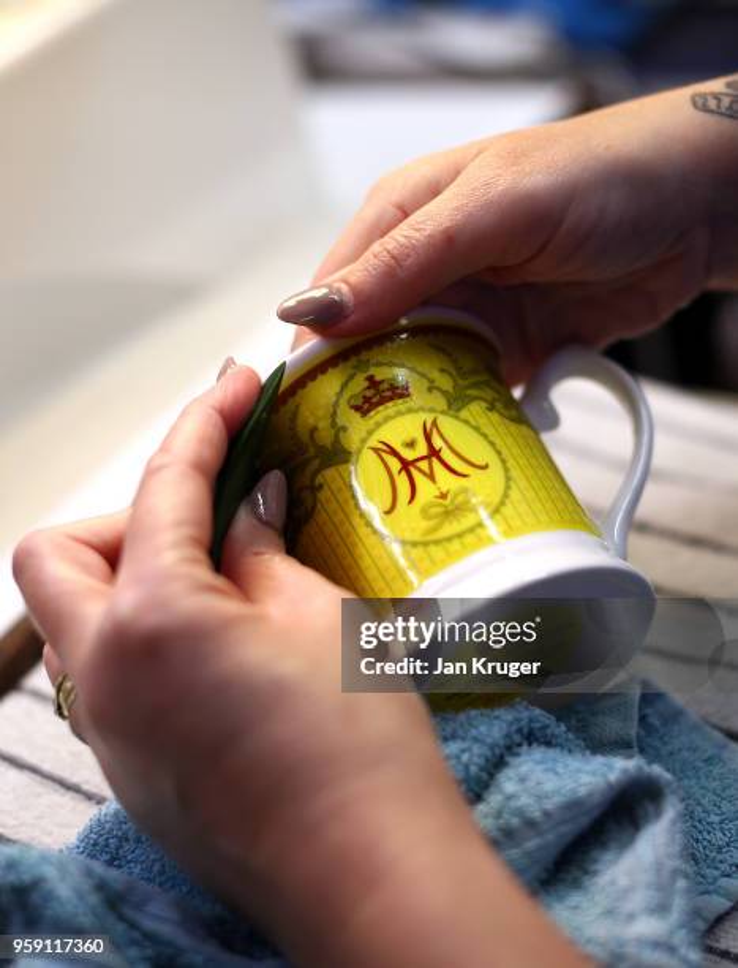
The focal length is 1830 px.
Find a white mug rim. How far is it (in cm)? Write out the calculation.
Position in the image: (387, 331)
Opposite edges: (285, 359), (478, 317)
Apparent size = √((478 − 285)² + (359 − 317)²) = 198 px
Real size ≈ 5.7 cm
Distance = focal length × real size ÷ apparent size = 1830 × 5.7 ÷ 198 = 52.7 cm
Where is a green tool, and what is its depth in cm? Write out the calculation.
Position in the image: (242, 462)
Opposite edges: (210, 557), (282, 363)
Apparent size = √((282 − 210)² + (557 − 363)²) = 207 px
Real size ≈ 5.7 cm
Distance = focal length × real size ÷ apparent size = 1830 × 5.7 ÷ 207 = 50.4 cm
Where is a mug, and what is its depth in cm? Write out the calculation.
Position in the image: (444, 467)
Opposite edges: (274, 410), (628, 527)
Apparent size = √((628 − 274)² + (527 − 410)²) = 373 px
Real size ≈ 10.1 cm
Distance = focal length × real size ÷ apparent size = 1830 × 10.1 ÷ 373 = 49.6 cm
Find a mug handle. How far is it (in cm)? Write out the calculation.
Position in the image: (632, 405)
Opposite edges: (566, 348), (626, 555)
Apparent size = √((626 − 566)² + (555 − 348)²) = 216 px
Real size ≈ 6.8 cm
Distance = focal length × real size ÷ apparent size = 1830 × 6.8 ÷ 216 = 57.6 cm
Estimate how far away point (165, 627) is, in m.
0.444
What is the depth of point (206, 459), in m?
0.486
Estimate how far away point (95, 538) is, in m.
0.508
